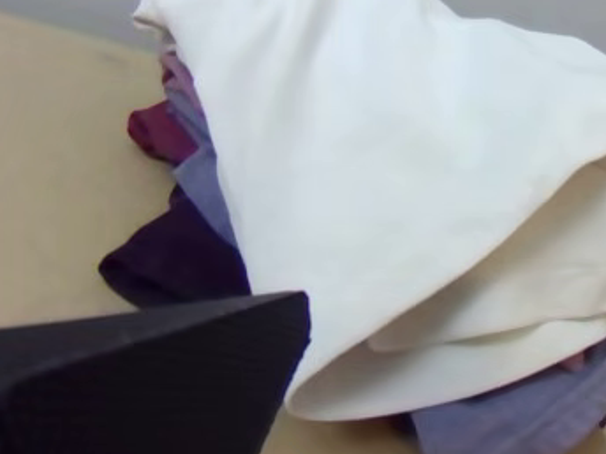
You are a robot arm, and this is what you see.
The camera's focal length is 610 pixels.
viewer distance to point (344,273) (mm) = 208
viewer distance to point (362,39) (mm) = 277
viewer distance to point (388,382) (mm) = 214
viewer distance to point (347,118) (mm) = 246
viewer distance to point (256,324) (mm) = 93
